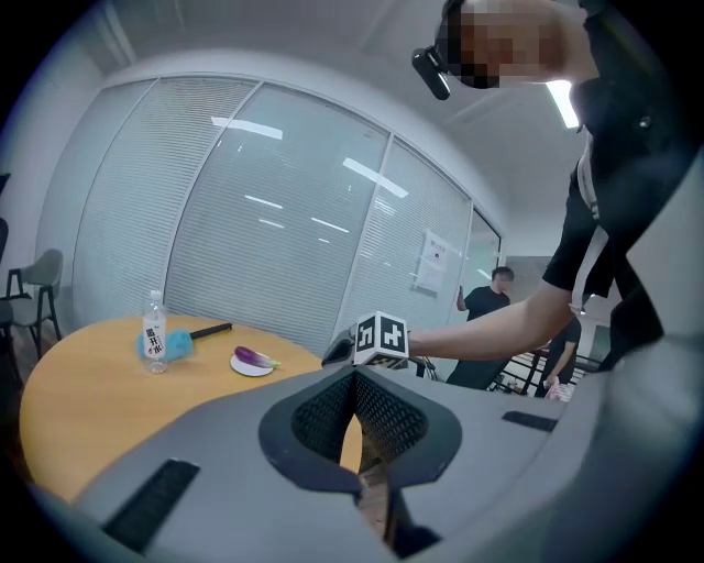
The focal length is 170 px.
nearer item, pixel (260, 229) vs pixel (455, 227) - Pixel (260, 229).
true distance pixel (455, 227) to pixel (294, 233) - 1.42 m.
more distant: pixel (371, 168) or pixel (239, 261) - Pixel (371, 168).
